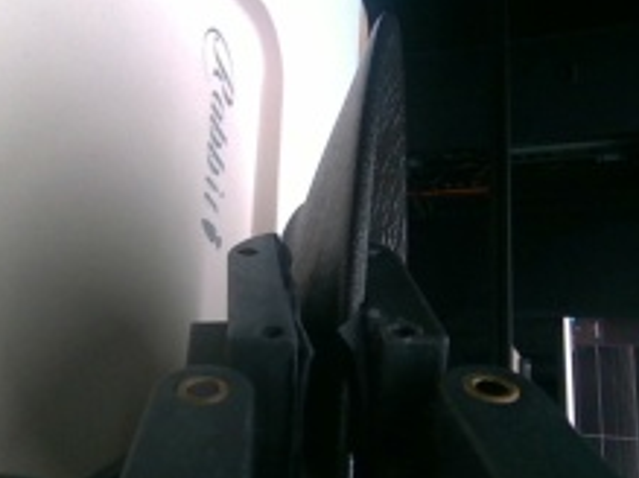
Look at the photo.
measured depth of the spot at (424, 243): 1.82 m.
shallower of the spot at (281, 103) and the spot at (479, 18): The spot at (281, 103).
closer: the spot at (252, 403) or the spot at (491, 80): The spot at (252, 403).
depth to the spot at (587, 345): 1.54 m.
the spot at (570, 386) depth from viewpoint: 1.54 m.
